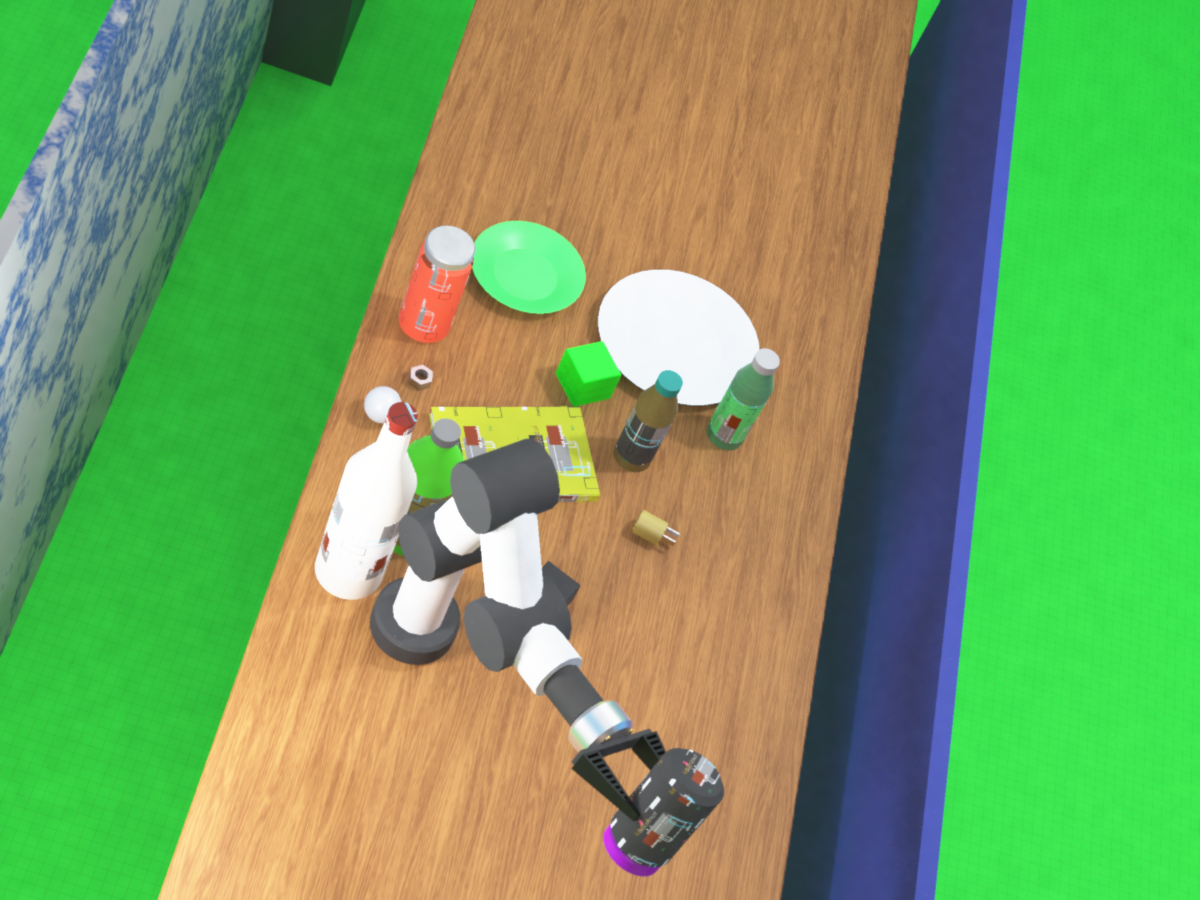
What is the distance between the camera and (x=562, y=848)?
2.22 m

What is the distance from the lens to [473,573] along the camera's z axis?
2.38 metres

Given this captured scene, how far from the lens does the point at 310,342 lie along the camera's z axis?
3.40 m

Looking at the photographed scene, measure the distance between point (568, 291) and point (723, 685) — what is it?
21.95 inches

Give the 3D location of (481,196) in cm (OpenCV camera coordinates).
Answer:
(-15.2, -32.5, 271.3)

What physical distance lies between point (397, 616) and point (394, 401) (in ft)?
0.94

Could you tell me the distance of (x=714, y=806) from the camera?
1.94m

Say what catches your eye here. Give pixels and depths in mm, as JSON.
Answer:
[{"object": "bottle", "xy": [369, 510], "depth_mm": 2180}, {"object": "jar", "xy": [437, 284], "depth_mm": 2458}]

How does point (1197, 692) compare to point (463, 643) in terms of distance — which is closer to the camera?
point (463, 643)

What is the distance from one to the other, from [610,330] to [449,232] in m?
0.27

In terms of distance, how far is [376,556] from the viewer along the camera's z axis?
88.85 inches

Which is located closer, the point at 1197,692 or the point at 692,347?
the point at 692,347

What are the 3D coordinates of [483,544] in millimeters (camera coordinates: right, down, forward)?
(-112, 91, 2038)

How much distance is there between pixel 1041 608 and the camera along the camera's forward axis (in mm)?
3503

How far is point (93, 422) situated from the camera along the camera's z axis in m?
3.10

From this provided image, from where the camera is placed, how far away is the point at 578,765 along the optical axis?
196.4 cm

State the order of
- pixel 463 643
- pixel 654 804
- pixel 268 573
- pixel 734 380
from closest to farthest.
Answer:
pixel 654 804 < pixel 463 643 < pixel 734 380 < pixel 268 573

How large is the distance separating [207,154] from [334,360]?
38.7cm
